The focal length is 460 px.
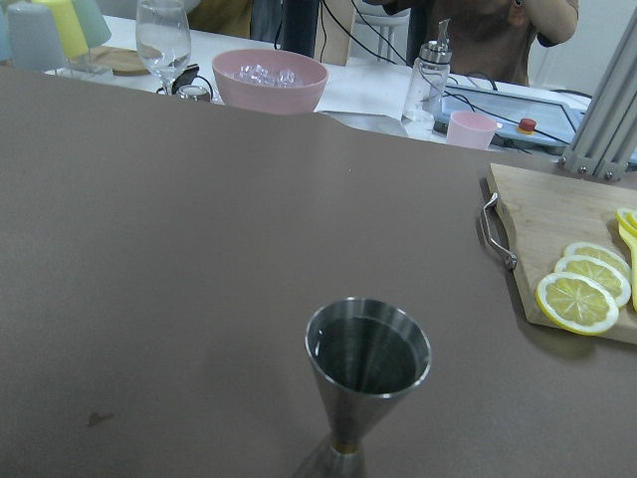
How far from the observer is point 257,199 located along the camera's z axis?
0.449m

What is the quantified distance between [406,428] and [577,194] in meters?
0.358

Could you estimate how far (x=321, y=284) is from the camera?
0.366 meters

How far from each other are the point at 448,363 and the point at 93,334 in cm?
23.8

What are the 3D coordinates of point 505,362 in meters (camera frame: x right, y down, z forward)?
(0.131, 0.085, 0.325)

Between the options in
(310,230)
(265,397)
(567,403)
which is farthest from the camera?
(310,230)

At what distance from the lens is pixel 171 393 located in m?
0.275

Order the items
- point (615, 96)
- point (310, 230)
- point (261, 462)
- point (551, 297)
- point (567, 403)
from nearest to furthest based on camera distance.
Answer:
point (261, 462)
point (567, 403)
point (551, 297)
point (310, 230)
point (615, 96)

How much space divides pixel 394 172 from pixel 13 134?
16.32 inches

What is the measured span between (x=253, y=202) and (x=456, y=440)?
0.896 feet

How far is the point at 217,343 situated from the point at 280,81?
2.054ft

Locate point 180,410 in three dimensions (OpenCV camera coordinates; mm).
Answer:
(-80, 98, 267)

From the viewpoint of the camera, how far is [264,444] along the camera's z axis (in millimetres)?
258

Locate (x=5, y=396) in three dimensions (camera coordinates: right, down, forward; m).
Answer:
(-0.178, 0.088, 0.261)

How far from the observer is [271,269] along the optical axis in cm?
37.3

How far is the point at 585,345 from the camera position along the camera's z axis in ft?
1.142

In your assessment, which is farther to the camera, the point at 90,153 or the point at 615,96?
the point at 615,96

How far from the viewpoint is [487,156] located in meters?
0.586

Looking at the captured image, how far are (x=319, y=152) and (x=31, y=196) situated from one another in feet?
0.969

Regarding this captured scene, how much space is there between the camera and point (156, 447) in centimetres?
24.9

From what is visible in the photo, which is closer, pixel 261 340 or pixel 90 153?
pixel 261 340

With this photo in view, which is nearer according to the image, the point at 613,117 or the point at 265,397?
the point at 265,397

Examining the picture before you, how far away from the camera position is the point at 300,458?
254mm
